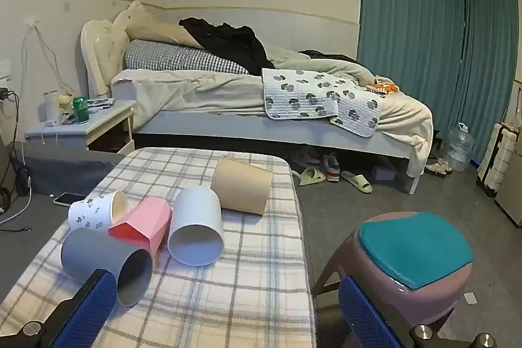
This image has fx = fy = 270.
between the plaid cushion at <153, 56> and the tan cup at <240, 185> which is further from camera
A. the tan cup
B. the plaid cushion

B. the plaid cushion

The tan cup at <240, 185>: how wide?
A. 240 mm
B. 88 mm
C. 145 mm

B. 88 mm

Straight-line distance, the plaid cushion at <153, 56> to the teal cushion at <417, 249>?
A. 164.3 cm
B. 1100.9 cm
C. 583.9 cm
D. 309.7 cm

A. 164.3 cm

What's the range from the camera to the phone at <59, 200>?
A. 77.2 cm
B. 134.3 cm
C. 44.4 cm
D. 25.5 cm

A. 77.2 cm

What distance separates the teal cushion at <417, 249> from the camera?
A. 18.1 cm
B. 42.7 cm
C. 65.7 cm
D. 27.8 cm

B. 42.7 cm

